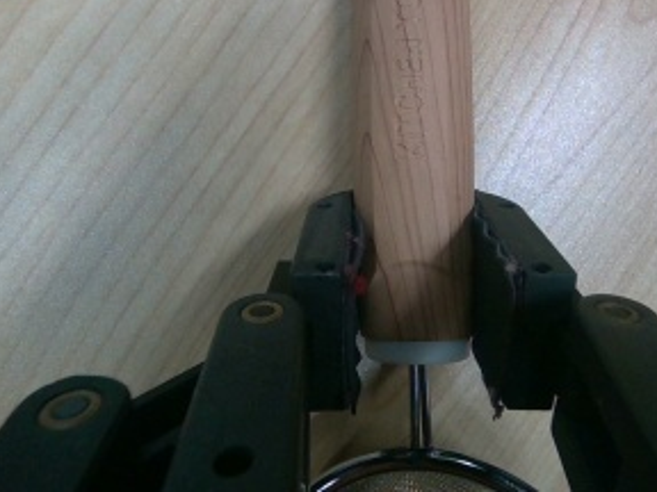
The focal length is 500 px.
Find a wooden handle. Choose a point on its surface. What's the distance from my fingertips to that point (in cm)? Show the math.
Where the fingertips would meet: pixel (409, 227), depth ≈ 11.2 cm
Wooden handle: pixel (414, 71), depth ≈ 8.5 cm
Ahead = object depth - fingertip depth = 8.5 - 11.2 = -2.7 cm
Right of the fingertips ≈ -0.2 cm
Down from the fingertips ≈ -2.7 cm
Total distance = √(ahead² + right² + down²) = √((-2.7)² + (-0.2)² + (-2.7)²) = 3.8 cm
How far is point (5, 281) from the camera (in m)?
0.104
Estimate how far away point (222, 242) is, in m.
0.108
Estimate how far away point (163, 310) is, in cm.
10.7
